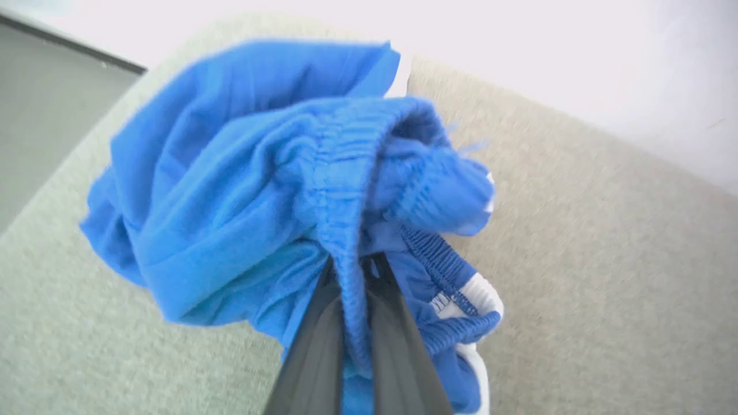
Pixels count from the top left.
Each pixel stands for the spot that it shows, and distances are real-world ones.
Based on this photo, what's the distance between the spot at pixel (x=648, y=204) and the spot at pixel (x=97, y=342)? 14.9 in
Based on this photo, what's the distance between the spot at pixel (x=62, y=311) and the spot at pixel (x=57, y=268)? 1.0 in
Based on this photo, what's the distance between the spot at pixel (x=603, y=215) and the spot at pixel (x=654, y=48)? 8.6 in
Report the depth value at the spot at pixel (x=57, y=268). 6.0 in
Which object, the spot at pixel (x=648, y=204) or the spot at pixel (x=97, y=342), has more distance to the camera? the spot at pixel (x=648, y=204)
